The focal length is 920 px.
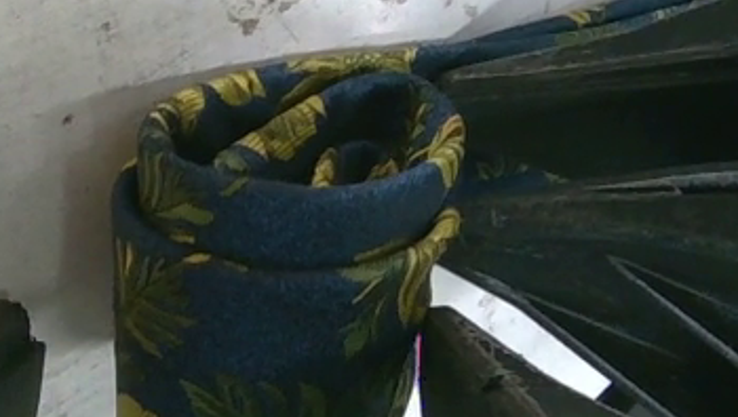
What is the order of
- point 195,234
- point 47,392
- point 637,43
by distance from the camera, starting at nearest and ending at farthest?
point 195,234 < point 47,392 < point 637,43

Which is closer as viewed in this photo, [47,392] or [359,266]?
[359,266]

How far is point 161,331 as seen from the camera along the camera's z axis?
0.13 metres

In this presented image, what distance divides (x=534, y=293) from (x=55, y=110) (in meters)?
0.10

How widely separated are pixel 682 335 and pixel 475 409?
3.81 inches

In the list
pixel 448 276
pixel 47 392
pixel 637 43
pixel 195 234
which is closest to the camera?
pixel 195 234

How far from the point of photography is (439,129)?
153 millimetres

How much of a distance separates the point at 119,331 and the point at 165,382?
0.041ft

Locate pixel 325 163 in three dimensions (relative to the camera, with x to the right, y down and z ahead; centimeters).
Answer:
(-0.8, -0.8, 15.8)

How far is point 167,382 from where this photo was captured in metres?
0.13

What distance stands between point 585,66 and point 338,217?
3.24 inches

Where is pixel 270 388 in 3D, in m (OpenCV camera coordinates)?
(-0.015, 0.026, 0.132)

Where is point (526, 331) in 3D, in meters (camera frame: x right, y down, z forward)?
(0.049, 0.040, 0.304)

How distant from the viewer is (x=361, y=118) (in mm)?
165

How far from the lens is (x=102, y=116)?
14.5 cm

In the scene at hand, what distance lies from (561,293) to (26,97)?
11.2 centimetres

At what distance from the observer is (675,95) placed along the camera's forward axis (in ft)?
0.62

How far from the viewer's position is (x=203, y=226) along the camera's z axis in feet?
0.41

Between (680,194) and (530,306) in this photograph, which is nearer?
(680,194)

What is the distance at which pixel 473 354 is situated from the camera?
11.8 centimetres

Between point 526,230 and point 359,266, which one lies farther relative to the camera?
point 526,230

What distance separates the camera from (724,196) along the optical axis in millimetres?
169
